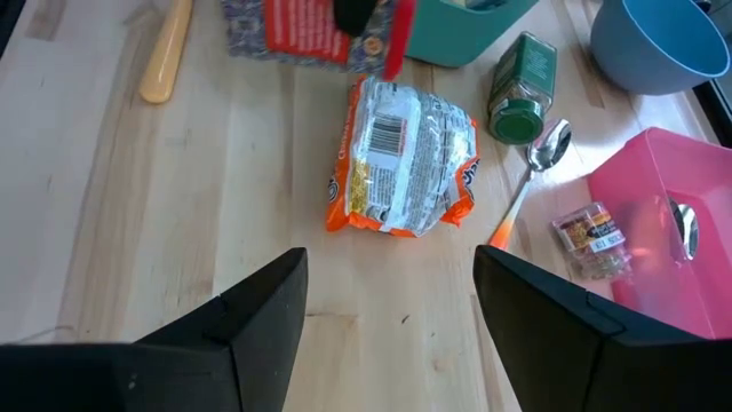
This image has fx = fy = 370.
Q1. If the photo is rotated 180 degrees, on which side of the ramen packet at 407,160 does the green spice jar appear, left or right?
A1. left

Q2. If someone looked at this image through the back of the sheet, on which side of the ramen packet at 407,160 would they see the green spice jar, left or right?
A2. left

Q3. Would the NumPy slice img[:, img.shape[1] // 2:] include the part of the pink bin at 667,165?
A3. yes

